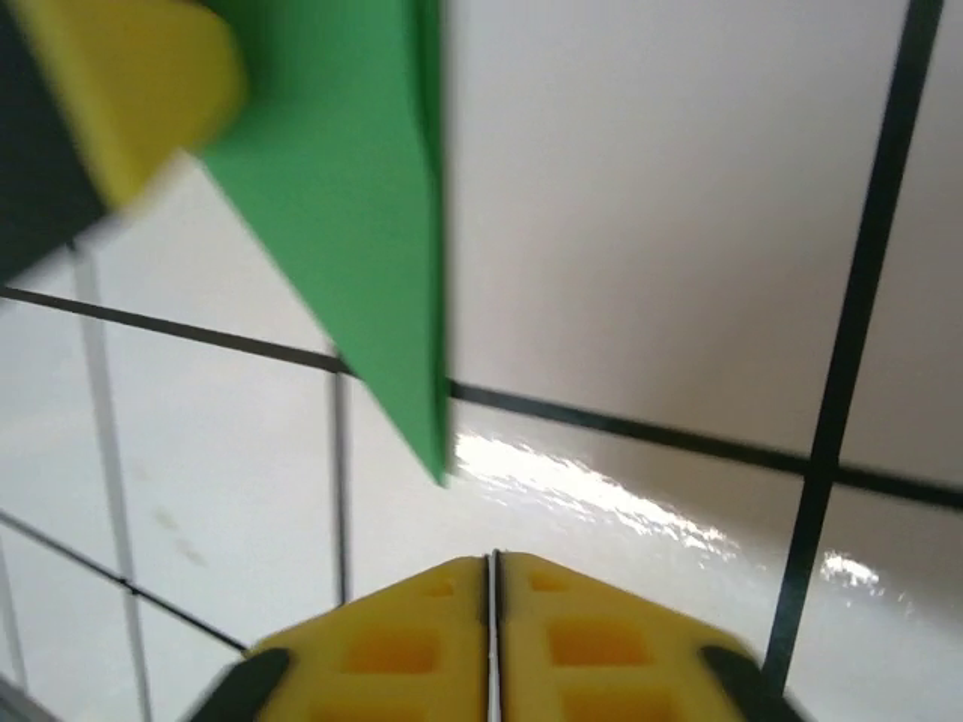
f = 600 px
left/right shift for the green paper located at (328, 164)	left: 35 mm
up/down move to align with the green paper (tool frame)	up: 55 mm
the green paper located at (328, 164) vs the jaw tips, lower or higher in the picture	higher
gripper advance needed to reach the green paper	65 mm
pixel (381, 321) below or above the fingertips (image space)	above
